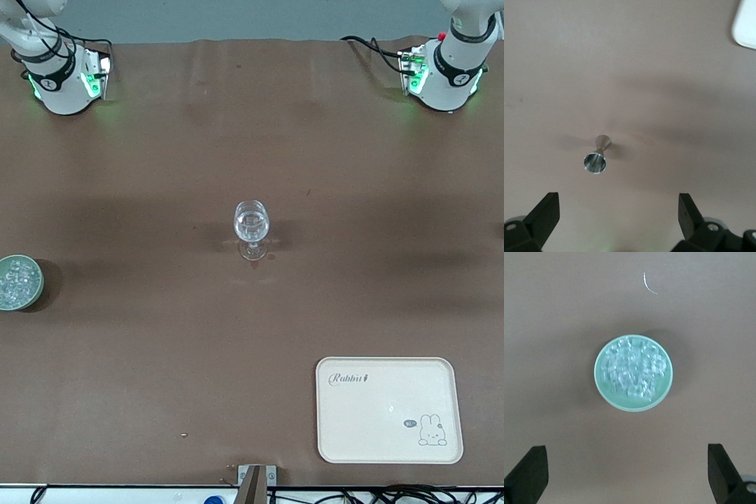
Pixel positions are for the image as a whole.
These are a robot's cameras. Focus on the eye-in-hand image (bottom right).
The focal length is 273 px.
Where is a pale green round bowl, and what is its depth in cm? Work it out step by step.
Location: (601, 381)
Edge pixels: (594, 373), (672, 373)
Size in the image = 672 - 594 = 78 px
Real size ~ 13.3 cm
Distance from the camera = focal length * real size / size in the image = 273 * 13.3 / 78 = 46.6 cm
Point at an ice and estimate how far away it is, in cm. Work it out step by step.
Location: (633, 367)
Edge pixels: (604, 355), (658, 378)
Size in the image = sqrt((658 - 604)**2 + (378 - 355)**2) = 59 px
Real size ~ 10.3 cm
Distance from the camera = focal length * real size / size in the image = 273 * 10.3 / 59 = 47.7 cm
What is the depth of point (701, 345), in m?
0.506
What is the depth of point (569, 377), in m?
0.522
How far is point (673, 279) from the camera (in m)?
0.484
